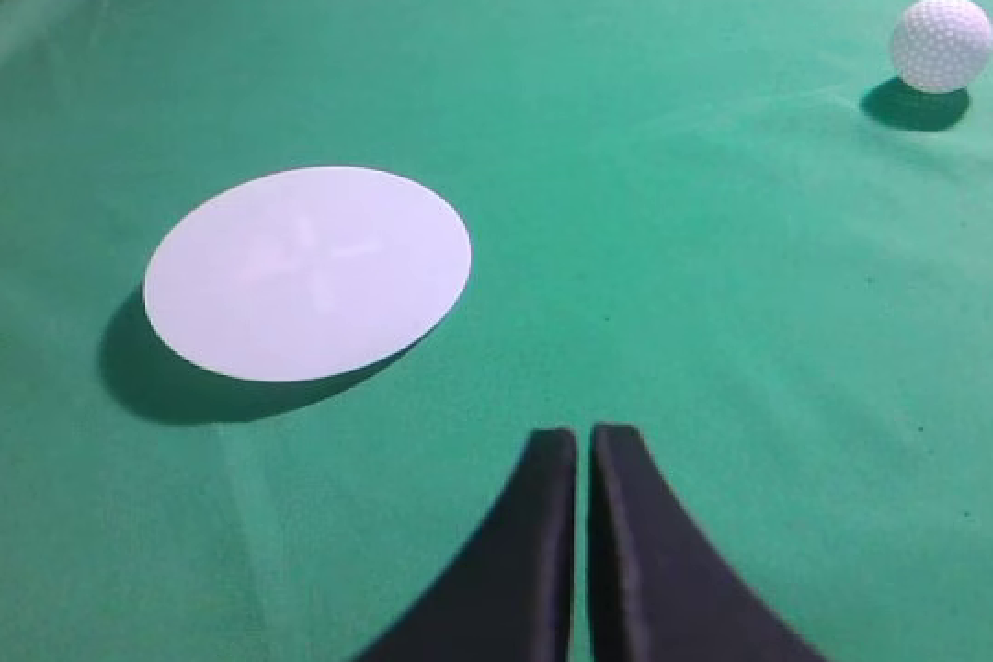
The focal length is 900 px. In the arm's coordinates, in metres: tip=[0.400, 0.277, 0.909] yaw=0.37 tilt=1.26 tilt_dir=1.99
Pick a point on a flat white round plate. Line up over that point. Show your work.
Flat white round plate: pixel (308, 271)
Where the gripper would land: below the picture
Gap right in the picture ≈ -0.118 m
Gap up in the picture ≈ 0.188 m
Picture right, in the arm's axes = (cos(yaw), sin(yaw)) = (cos(0.37), sin(0.37)) = (0.932, 0.362)
Picture up, in the arm's axes = (-sin(yaw), cos(yaw)) = (-0.362, 0.932)
Move = gap right * picture right + gap up * picture up = -0.118 * (0.932, 0.362) + 0.188 * (-0.362, 0.932) = (-0.178, 0.133) m
Goal = tip + move = (0.400, 0.277) + (-0.178, 0.133) = (0.222, 0.410) m
Length of the move = sqrt((-0.178)^2 + 0.133^2) = 0.222 m
Already lined up (within 0.02 m)? 0.222 >= 0.02, so no
